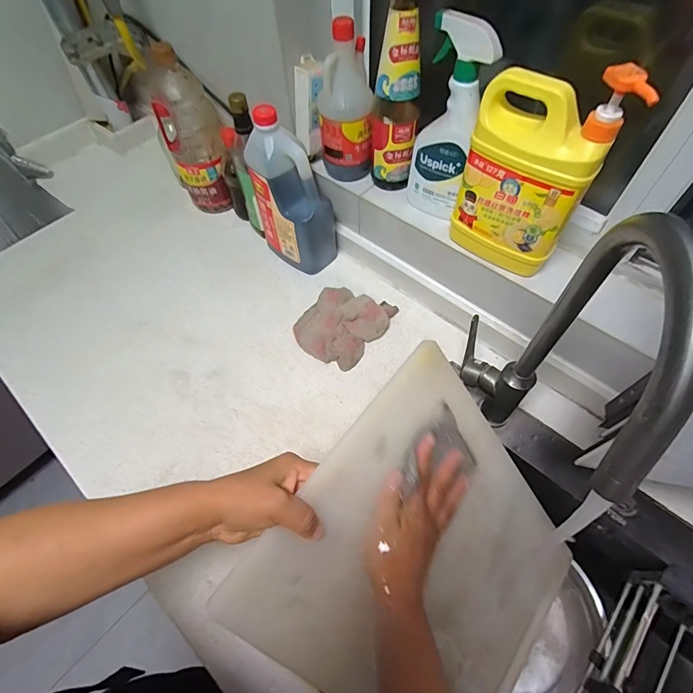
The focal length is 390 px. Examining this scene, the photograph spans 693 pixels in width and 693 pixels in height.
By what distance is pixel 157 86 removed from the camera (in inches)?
26.79

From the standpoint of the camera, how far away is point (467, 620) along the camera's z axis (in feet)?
1.518

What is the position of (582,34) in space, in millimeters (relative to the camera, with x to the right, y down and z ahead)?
(312, -413, 515)

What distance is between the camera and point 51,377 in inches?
25.28

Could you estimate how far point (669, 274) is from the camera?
0.217 metres

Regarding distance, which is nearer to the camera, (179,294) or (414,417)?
(414,417)

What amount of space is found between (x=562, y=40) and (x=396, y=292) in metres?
0.418

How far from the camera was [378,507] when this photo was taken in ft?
1.219

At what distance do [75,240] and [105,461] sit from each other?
54.1 centimetres

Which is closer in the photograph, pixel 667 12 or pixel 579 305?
pixel 579 305

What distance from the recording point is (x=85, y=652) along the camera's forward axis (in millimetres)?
1030

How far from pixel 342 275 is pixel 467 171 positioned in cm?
30.8

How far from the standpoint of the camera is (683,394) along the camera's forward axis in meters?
0.204

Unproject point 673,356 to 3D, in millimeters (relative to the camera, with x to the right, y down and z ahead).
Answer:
(173, 5, 206)

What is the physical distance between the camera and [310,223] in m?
0.646

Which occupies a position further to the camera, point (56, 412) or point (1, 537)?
point (56, 412)

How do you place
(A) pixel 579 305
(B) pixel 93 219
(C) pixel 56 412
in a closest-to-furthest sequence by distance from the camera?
(A) pixel 579 305
(C) pixel 56 412
(B) pixel 93 219

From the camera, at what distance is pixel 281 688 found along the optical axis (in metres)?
0.430

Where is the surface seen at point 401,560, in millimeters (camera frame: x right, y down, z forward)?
(48, 188, 342)

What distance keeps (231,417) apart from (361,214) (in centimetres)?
40.8

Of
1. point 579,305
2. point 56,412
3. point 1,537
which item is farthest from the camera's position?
point 56,412

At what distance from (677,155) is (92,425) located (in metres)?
0.841

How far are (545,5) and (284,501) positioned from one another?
679mm
